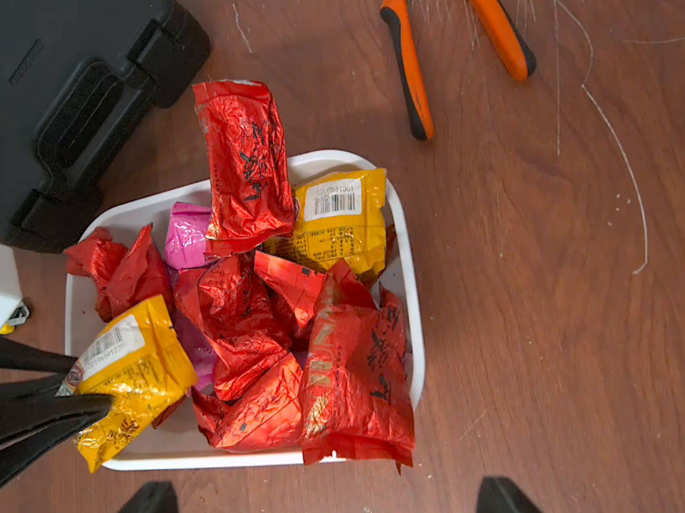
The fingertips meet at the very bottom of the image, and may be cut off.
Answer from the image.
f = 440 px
how far to strafe and how far to raise or lower to aim at the red tea bag at pixel [252, 194]
In millimeters, please. Just the number. Positive means right and up.

[-48, +3]

How much further along its pointing direction must the tool tip go to reach the level of the red tea bag at pixel [252, 194]? In millimeters, please. Just the number.

185

